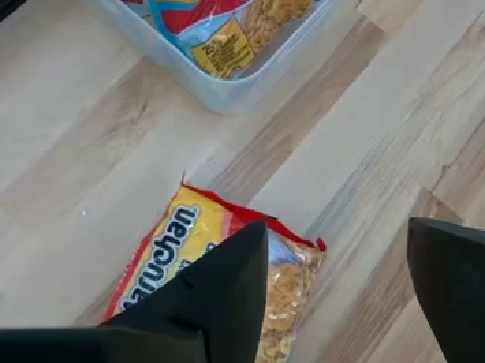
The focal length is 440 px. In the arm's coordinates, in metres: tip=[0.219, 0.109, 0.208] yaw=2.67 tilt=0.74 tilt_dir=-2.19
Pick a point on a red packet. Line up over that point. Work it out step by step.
Red packet: at (283, 285)
Spot straight below the gripper: (276, 302)
Error right in the picture ≈ 0.004 m
Error up in the picture ≈ 0.010 m
Picture right, in the arm's axes = (cos(yaw), sin(yaw)) = (cos(2.67), sin(2.67)) = (-0.891, 0.454)
Picture up, in the arm's axes = (-sin(yaw), cos(yaw)) = (-0.454, -0.891)
Move = error right × picture right + error up × picture up = 0.004 × (-0.891, 0.454) + 0.010 × (-0.454, -0.891) = (-0.008, -0.007) m
Goal = tip + move = (0.219, 0.109) + (-0.008, -0.007) = (0.211, 0.102) m
Distance to move = √((-0.008)² + (-0.007)²) = 0.011 m
Already lined up (within 0.02 m)? 0.011 < 0.02, so yes
